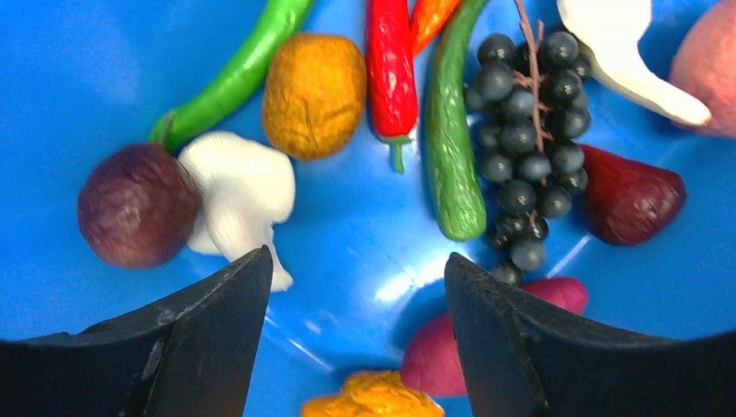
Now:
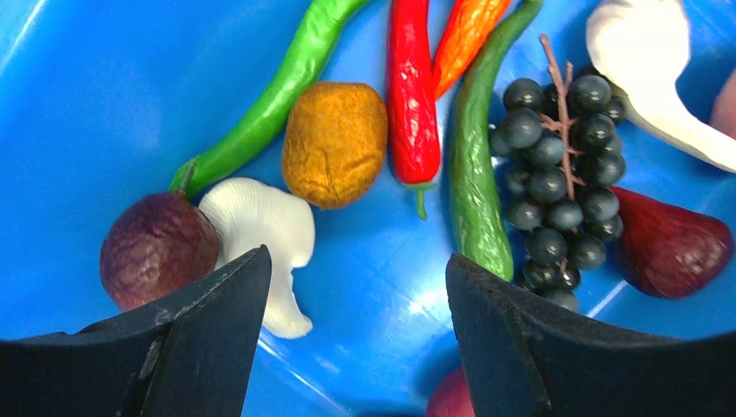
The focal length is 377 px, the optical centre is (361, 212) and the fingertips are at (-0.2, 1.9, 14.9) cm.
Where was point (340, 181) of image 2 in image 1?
[320, 131]
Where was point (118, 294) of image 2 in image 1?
[97, 240]
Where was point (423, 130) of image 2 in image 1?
[400, 83]
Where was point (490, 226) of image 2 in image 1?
[465, 177]
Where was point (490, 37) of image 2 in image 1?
out of view
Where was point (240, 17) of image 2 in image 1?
out of view
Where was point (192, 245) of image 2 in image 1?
[172, 193]
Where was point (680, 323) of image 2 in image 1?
[638, 268]
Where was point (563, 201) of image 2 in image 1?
[533, 153]
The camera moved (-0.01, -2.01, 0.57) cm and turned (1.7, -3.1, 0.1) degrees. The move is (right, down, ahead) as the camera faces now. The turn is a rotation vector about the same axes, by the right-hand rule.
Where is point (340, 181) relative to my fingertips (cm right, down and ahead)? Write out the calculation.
In image 1: (320, 131)
Lens distortion: small
Without the rotation = (320, 131) rotated by (-1.7, 3.1, -0.1) degrees = (341, 143)
Parallax in y = 143 - 181 = -38 px
Pixels from centre = 143 - 212 = -69 px
Depth = (focal length * move down - pixels from centre * move ahead) / parallax = (377 * (-2.01) - (-69) * 0.57) / (-38) = (-757.77 - (-39.33)) / (-38) = -718.44 / (-38) = 18.9 cm
Right of the camera = (x - centre x) * depth / focal length = (340 - 361) * 18.9 / 377 = -1.1 cm
Down from the camera = (y - centre y) * depth / focal length = (181 - 212) * 18.9 / 377 = -1.6 cm
From the fingertips = (right, down, depth) - fingertips = (-1.1, -1.6, 18.9) - (-0.2, 1.9, 14.9) = (-0.9, -3.5, 4.0) cm
Between the fingers? no
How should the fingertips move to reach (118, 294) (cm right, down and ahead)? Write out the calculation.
In image 1: (97, 240)
Lens distortion: small
Without the rotation = (97, 240) rotated by (-1.7, 3.1, -0.1) degrees = (126, 251)
Parallax in y = 251 - 294 = -43 px
Pixels from centre = 251 - 212 = 39 px
Depth = (focal length * move down - pixels from centre * move ahead) / parallax = (377 * (-2.01) - 39 * 0.57) / (-43) = (-757.77 - 22.23) / (-43) = -780 / (-43) = 18.1 cm
Right of the camera = (x - centre x) * depth / focal length = (118 - 361) * 18.1 / 377 = -11.7 cm
Down from the camera = (y - centre y) * depth / focal length = (294 - 212) * 18.1 / 377 = 3.9 cm
From the fingertips = (right, down, depth) - fingertips = (-11.7, 3.9, 18.1) - (-0.2, 1.9, 14.9) = (-11.5, 2.0, 3.2) cm
Between the fingers? no
